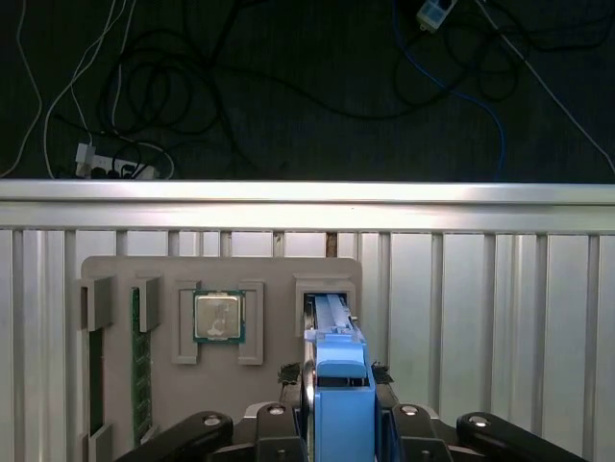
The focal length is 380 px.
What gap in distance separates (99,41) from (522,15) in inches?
48.13

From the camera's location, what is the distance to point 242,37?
107.9 centimetres

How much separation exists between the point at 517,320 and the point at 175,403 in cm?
26.5

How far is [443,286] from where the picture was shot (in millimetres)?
285

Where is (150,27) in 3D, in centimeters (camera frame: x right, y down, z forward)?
(-45.4, -60.2, 108.9)

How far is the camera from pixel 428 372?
0.29 meters

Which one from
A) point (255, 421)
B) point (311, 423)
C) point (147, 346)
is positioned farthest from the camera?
point (147, 346)

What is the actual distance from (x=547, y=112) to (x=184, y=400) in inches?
47.91

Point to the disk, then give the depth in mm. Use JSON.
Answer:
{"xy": [338, 371], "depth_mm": 134}

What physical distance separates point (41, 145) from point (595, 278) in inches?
52.85

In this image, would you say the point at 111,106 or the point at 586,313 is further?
the point at 111,106

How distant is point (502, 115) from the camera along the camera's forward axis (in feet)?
3.55

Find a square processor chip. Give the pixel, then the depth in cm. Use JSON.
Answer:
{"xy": [218, 318], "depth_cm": 26.6}

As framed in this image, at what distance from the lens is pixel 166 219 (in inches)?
11.23

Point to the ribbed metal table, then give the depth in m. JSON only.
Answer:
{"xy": [480, 318], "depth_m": 0.286}

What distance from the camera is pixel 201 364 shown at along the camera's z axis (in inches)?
11.01

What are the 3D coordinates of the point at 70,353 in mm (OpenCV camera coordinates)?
(-180, 90, 286)

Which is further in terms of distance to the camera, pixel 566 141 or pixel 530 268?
pixel 566 141

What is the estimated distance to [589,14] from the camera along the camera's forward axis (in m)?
1.07

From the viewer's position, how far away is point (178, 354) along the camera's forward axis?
27.0 centimetres

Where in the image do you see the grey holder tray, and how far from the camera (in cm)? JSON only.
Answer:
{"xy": [221, 272], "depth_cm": 27.7}
